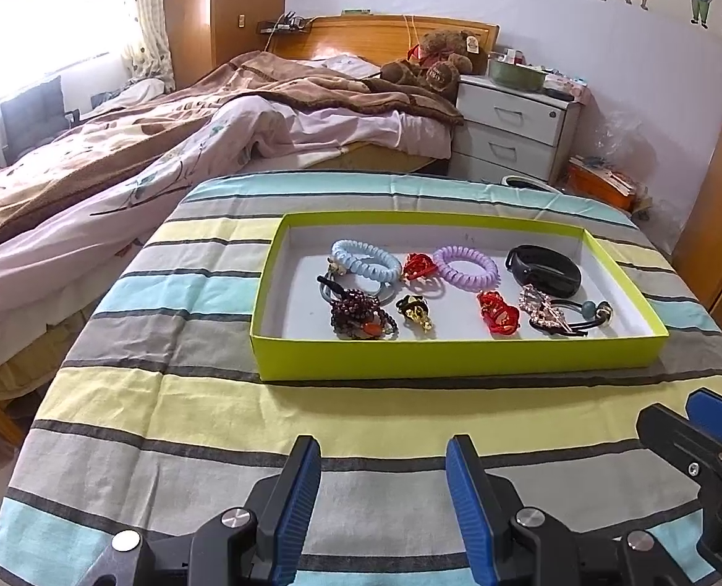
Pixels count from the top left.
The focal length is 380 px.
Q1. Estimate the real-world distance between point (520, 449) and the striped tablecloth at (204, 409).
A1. 176 mm

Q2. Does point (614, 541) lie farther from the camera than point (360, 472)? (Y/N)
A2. N

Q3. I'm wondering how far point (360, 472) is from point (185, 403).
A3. 107 mm

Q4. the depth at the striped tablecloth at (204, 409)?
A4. 193 mm

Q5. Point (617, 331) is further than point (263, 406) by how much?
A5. 54 mm

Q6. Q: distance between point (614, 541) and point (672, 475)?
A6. 170 mm

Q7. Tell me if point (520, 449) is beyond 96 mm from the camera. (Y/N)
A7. Y

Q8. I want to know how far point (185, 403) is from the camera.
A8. 195 mm

